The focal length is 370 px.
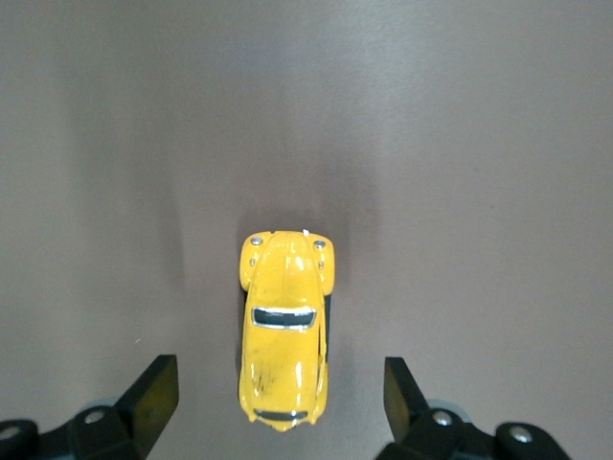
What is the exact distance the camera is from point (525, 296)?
202mm

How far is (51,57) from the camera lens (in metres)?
0.188

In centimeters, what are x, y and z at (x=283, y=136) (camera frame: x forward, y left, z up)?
(19.2, 1.3, 4.9)

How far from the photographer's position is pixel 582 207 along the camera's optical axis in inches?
7.75

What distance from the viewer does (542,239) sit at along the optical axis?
0.199 meters

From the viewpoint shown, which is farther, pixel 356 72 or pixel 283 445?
pixel 283 445

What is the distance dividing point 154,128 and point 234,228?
0.066 m

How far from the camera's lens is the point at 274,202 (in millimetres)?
196

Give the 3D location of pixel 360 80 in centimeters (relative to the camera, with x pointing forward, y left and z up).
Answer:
(18.9, -2.6, 7.8)

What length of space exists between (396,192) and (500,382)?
0.406ft

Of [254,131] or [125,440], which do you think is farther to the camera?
[254,131]

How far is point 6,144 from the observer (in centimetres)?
19.2

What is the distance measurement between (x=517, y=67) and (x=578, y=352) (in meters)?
0.159

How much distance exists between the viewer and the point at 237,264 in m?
0.200

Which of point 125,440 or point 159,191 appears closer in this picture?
point 125,440

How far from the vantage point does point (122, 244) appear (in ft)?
0.650

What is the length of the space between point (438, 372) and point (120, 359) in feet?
0.584

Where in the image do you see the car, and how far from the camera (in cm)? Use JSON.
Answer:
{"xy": [283, 331], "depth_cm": 16.8}
